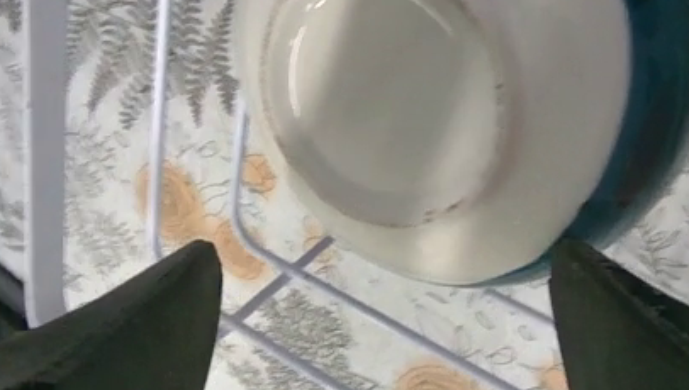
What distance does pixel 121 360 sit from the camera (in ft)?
0.323

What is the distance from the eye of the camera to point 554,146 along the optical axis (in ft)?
0.428

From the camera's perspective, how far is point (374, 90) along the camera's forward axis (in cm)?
14.4

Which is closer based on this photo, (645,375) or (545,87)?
(645,375)

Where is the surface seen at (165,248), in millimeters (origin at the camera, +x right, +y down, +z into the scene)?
(-81, 24, 343)

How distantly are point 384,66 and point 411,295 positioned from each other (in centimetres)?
14.7

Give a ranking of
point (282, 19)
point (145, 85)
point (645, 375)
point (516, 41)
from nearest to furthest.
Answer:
point (645, 375) → point (516, 41) → point (282, 19) → point (145, 85)

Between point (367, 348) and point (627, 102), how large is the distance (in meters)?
0.188

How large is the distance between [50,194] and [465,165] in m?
0.101

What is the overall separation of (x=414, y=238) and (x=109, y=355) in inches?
2.89

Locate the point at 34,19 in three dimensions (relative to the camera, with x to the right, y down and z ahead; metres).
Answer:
(-0.064, -0.036, 0.153)

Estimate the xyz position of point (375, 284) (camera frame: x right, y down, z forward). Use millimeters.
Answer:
(12, 34, 280)

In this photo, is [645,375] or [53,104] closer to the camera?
[645,375]

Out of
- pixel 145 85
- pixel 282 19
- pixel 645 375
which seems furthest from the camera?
pixel 145 85

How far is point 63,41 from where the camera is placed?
6.26 inches

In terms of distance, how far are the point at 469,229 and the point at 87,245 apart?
278 mm

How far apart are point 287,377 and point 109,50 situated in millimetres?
161

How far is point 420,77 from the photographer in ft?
0.450

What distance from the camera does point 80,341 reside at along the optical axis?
3.68 inches

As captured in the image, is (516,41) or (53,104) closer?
(516,41)

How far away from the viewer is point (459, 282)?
5.97 inches

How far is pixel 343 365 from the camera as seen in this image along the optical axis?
1.003ft

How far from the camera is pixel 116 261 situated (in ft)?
1.206
